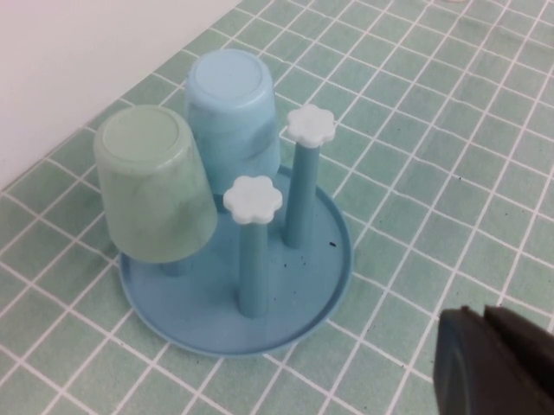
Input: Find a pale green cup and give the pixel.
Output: (157, 181)
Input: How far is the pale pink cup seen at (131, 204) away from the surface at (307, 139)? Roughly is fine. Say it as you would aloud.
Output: not in view
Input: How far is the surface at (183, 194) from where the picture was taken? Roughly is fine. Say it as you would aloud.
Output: three hundred twenty-three millimetres
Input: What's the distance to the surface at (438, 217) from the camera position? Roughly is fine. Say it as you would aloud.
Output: four hundred fifty-four millimetres
